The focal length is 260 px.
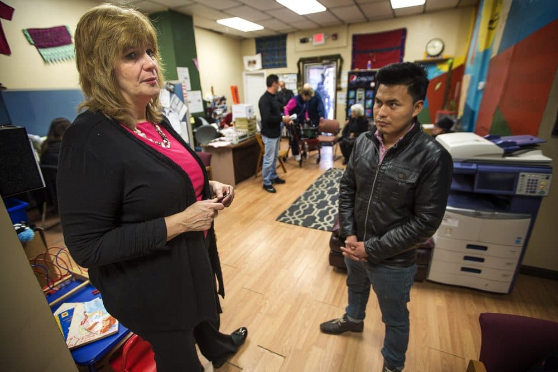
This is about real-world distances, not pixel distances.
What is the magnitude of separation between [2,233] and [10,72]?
4.30 metres

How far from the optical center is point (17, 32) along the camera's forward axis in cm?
351

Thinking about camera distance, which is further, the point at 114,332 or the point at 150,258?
the point at 114,332

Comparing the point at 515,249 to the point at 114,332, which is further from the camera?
the point at 515,249

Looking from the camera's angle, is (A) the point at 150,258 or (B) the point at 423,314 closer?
(A) the point at 150,258

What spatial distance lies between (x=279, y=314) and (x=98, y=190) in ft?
5.36

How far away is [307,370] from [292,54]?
752 cm

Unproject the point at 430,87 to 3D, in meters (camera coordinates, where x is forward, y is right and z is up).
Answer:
(5.96, 3.49, 2.27)

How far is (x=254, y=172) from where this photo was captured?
502cm

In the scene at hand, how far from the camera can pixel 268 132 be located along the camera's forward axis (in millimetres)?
4137

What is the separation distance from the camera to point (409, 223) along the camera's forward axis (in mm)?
1163

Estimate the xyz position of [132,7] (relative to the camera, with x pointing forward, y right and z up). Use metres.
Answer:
(0.86, -0.49, 0.59)

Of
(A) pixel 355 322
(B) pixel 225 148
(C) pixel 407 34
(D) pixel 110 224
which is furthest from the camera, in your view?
(C) pixel 407 34

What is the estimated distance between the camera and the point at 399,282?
1261mm

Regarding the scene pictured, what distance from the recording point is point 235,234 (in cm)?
308

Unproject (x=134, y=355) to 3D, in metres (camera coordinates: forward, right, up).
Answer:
(1.35, -0.75, -0.89)

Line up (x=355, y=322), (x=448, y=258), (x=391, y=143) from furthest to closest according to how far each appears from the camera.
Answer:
(x=448, y=258) → (x=355, y=322) → (x=391, y=143)

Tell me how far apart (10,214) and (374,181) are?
2.59 meters

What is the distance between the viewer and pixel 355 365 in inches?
61.6

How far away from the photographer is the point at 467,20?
5332 mm

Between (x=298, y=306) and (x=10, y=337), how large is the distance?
1.63m

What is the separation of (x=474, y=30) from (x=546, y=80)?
3885 millimetres

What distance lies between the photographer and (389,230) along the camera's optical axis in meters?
1.21
